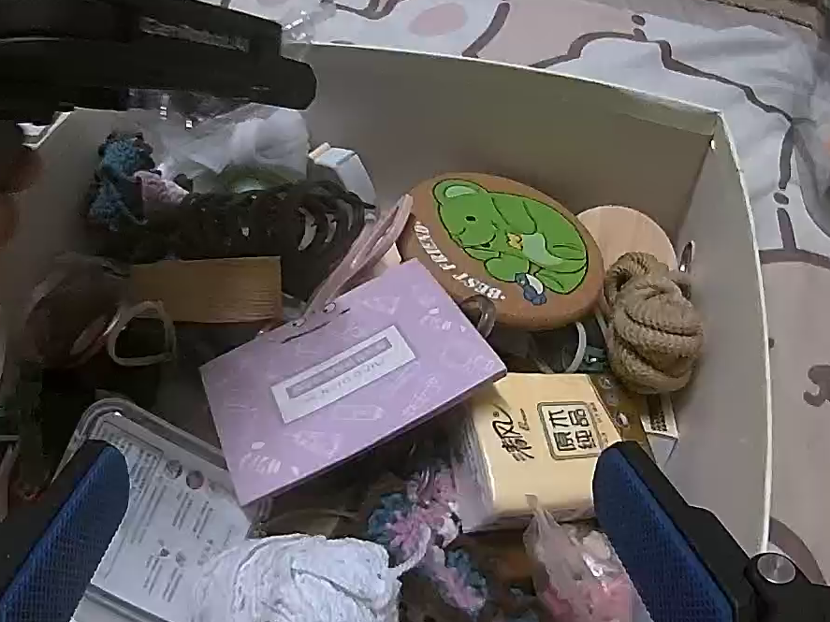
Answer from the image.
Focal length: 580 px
Q: In this picture, how far from the camera is the lilac box at (298, 401)? I need it in m.
A: 0.189 m.
Q: Longest visible extent of the lilac box at (298, 401)? I need it in m.
A: 0.092 m.
